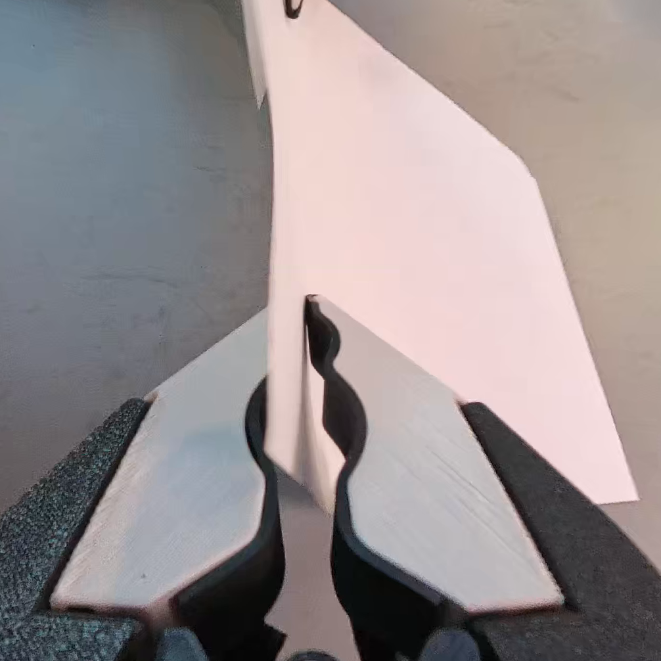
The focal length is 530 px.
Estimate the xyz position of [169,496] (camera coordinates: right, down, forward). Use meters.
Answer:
(-0.024, 0.025, 0.076)

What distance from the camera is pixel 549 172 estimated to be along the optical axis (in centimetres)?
28.8

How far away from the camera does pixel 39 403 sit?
173mm

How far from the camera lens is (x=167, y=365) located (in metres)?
0.19

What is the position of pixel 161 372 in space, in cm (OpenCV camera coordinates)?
(-6.1, 1.6, 18.7)

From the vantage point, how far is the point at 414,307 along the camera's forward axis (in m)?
0.23

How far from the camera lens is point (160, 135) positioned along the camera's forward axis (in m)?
0.25

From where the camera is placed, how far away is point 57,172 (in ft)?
0.73

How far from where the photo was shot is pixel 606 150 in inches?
12.10

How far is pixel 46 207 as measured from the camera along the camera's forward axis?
8.43 inches

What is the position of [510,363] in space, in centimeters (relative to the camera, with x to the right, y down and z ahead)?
(7.4, 1.4, 22.1)

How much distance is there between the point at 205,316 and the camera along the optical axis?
0.20 m
